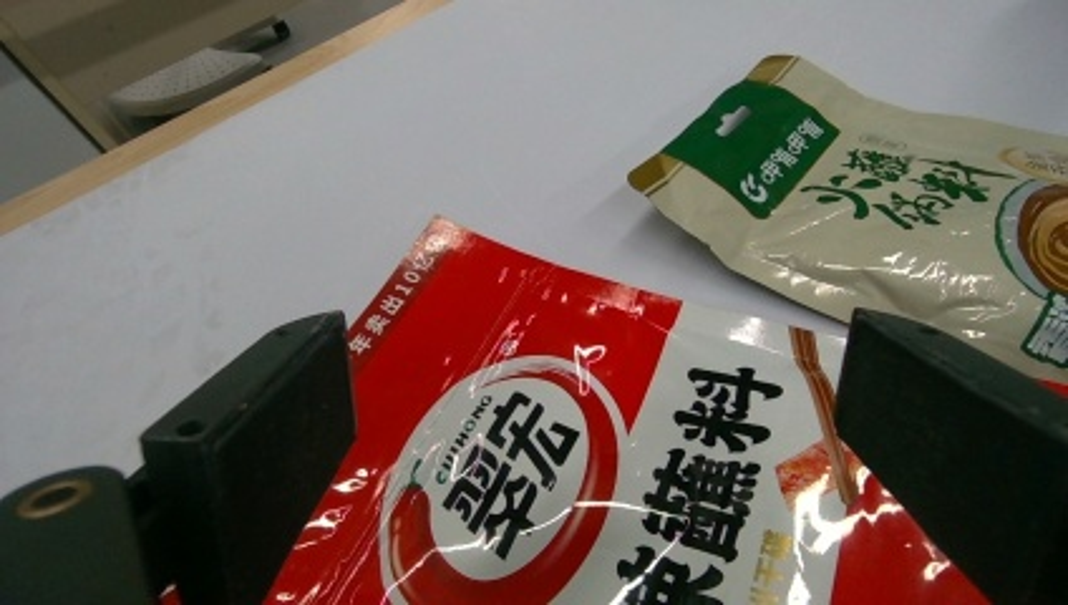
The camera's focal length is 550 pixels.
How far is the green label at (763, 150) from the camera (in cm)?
22.8
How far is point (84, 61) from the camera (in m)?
1.053
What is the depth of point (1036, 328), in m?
0.152
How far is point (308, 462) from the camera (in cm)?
7.9
